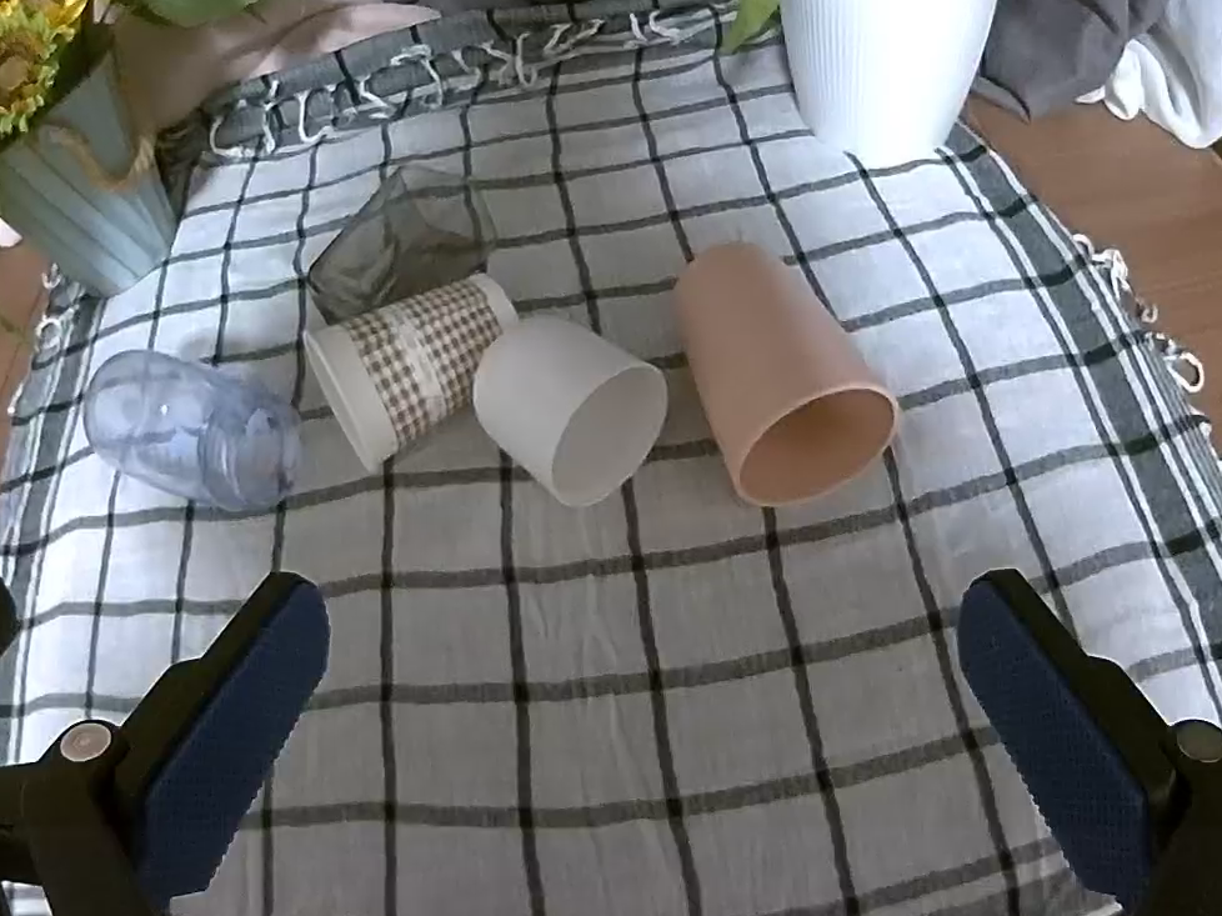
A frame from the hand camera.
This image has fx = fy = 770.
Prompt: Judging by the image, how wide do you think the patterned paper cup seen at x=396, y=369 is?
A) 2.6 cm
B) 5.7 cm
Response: B)

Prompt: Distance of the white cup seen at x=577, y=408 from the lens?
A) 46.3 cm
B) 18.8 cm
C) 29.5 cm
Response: C)

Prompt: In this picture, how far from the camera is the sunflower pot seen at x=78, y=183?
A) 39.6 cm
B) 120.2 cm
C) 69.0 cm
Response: A)

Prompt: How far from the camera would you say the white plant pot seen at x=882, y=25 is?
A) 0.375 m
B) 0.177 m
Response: A)

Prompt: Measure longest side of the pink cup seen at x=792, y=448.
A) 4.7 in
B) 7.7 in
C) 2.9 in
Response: A)

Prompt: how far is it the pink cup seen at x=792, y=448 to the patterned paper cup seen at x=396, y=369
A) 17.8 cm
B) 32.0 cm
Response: A)

